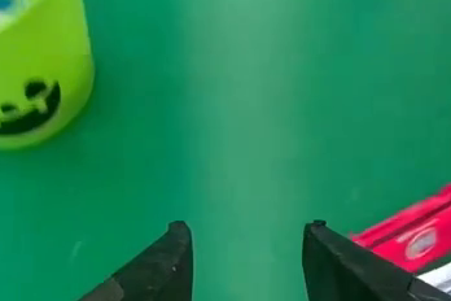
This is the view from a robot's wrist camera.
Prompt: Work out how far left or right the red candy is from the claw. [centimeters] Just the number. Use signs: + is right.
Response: 13.0

